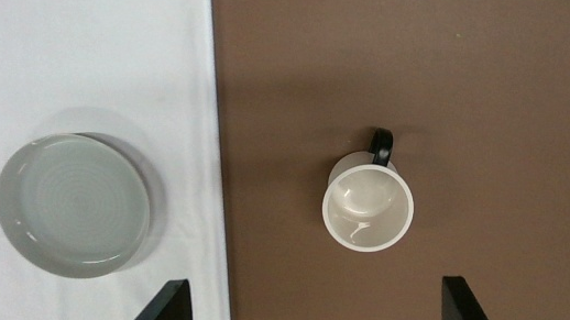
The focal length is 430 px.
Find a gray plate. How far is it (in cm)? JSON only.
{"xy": [75, 205], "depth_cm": 52.8}
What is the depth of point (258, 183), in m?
0.53
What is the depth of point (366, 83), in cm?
50.8
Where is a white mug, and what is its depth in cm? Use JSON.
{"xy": [368, 207], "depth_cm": 53.2}
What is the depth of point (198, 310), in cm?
55.8
